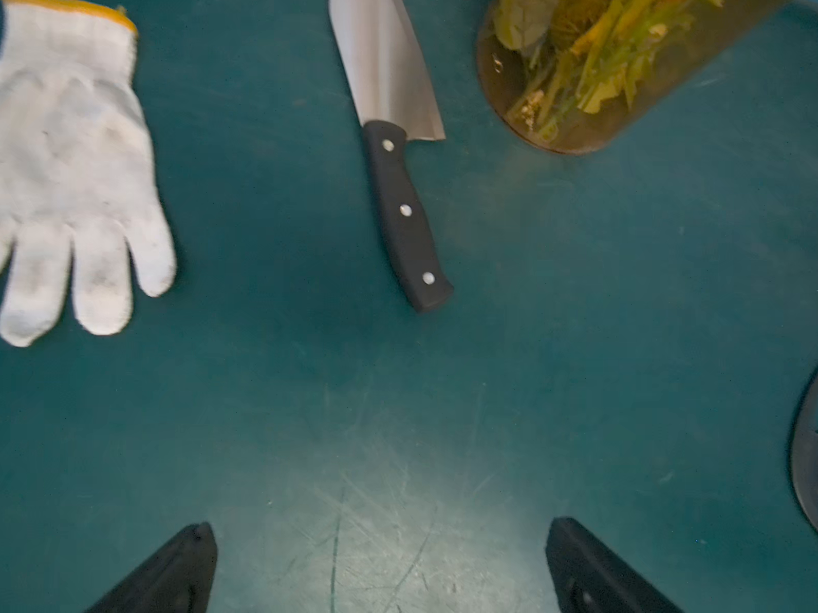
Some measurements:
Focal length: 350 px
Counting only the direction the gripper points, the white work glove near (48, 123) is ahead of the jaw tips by 19.2 cm.
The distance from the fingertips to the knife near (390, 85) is 27.7 cm.
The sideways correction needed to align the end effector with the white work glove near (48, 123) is 21.7 cm left.
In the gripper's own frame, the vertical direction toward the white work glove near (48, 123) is up.
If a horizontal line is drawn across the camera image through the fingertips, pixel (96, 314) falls above it.
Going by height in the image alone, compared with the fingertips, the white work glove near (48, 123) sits higher.
